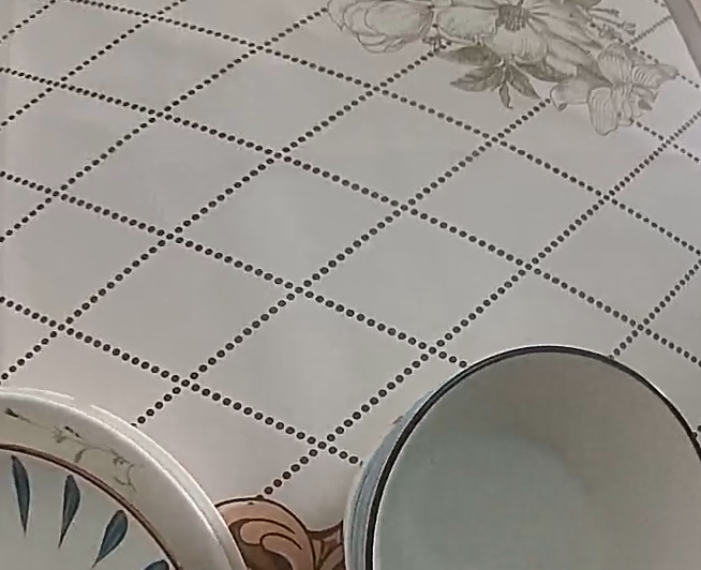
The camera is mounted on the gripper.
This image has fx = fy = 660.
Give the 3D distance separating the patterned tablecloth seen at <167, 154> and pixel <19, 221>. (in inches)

About 3.1 inches, straight-line.

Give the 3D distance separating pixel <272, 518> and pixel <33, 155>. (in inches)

About 8.3 inches, straight-line.

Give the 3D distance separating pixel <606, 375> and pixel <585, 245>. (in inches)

About 5.3 inches, straight-line.

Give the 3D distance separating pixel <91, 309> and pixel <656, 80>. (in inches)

About 13.1 inches, straight-line.

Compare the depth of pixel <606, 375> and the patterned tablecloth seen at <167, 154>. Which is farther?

That's the patterned tablecloth seen at <167, 154>.

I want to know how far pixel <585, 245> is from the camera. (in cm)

Maybe 30.6 centimeters.

